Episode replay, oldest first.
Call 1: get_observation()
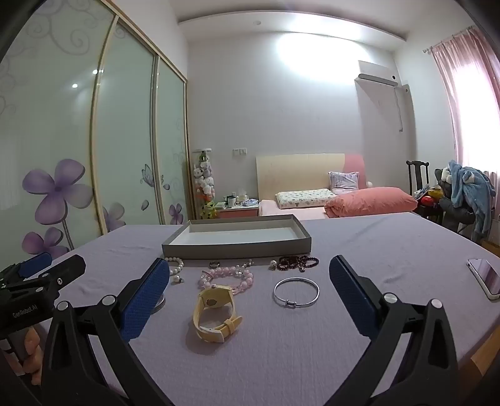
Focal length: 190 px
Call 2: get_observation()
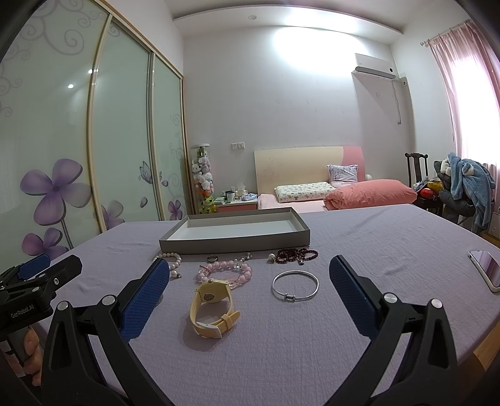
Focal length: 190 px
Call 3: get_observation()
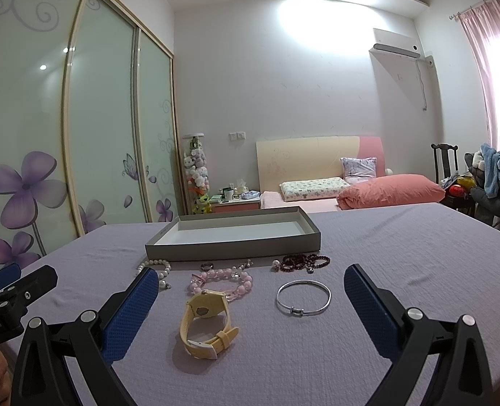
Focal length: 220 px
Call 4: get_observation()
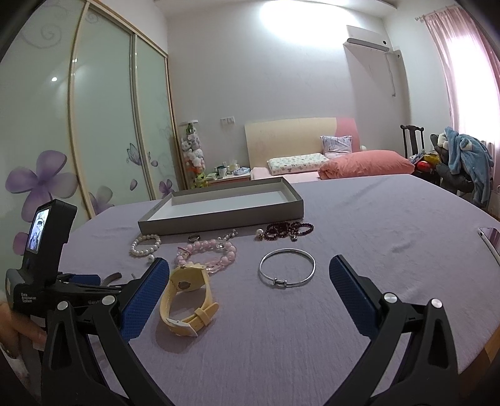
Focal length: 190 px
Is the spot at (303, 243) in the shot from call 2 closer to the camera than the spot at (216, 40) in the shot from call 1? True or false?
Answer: True.
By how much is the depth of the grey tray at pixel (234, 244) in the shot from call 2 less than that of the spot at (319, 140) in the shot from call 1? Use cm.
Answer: 193.8
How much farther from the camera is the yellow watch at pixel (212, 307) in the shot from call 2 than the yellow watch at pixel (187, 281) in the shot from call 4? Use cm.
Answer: 3.3
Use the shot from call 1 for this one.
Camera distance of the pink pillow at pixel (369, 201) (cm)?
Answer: 119.8
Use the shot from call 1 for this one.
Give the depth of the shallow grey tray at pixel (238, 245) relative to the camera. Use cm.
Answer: 38.0
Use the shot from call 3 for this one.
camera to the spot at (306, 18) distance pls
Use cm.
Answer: 201.0
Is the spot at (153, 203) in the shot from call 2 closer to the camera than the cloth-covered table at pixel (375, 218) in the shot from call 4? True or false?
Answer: False.
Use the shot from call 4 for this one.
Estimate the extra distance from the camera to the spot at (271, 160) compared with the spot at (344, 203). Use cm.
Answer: 182.1
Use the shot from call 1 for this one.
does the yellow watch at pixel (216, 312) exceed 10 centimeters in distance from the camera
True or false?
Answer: True.
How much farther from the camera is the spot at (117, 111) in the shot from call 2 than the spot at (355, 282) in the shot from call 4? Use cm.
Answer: 97.8
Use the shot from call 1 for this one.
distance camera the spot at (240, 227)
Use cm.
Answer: 57.6
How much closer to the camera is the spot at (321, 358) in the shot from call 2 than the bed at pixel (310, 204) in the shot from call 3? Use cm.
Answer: 166.9
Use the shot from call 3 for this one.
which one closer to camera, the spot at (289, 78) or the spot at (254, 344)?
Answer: spot at (254, 344)
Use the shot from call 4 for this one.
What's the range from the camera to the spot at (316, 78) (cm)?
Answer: 200.8
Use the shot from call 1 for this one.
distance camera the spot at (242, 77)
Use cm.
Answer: 222.8
